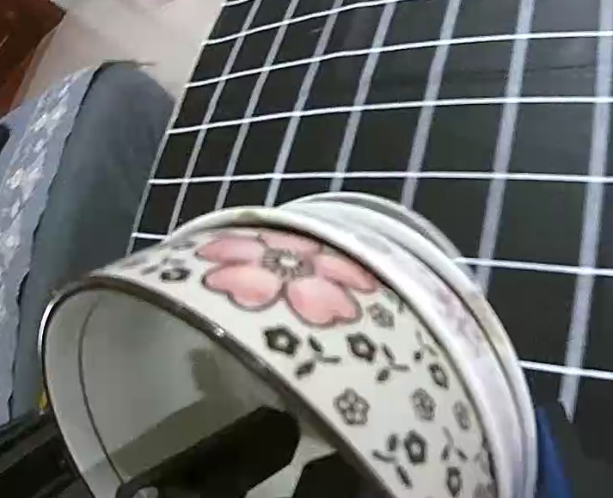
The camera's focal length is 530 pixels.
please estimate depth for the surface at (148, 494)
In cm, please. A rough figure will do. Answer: Roughly 9 cm from the viewpoint.
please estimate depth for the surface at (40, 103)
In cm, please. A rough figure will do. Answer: Roughly 75 cm from the viewpoint.
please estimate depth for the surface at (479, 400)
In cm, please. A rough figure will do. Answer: Roughly 9 cm from the viewpoint.
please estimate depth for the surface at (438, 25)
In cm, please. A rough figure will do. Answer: Roughly 31 cm from the viewpoint.
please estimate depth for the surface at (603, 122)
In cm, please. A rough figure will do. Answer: Roughly 22 cm from the viewpoint.
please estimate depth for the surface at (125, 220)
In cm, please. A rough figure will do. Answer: Roughly 66 cm from the viewpoint.
